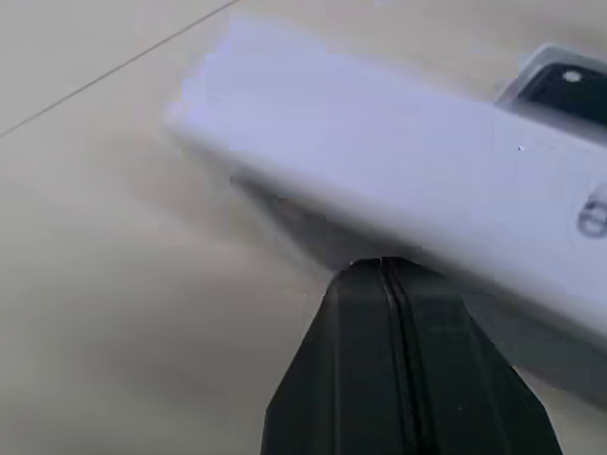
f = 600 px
The 3D distance between the spot at (537, 60) and the spot at (226, 47) comes to 174 mm.
The 3D distance between the spot at (329, 84) and the spot at (407, 161) comes to 20 mm.
Measured from the camera, the farther of the spot at (226, 47) and the spot at (601, 278) is the spot at (226, 47).
The real-world distance between the spot at (601, 278) and the spot at (235, 171) is approximately 61 mm.
Of the two, the spot at (537, 60) and the spot at (407, 161), the farther is the spot at (537, 60).
The spot at (235, 171) is at a depth of 104 mm.
The camera's distance to the spot at (329, 84) comes out to 100 mm.
The z-distance from the camera to the spot at (553, 278) is 79 mm.
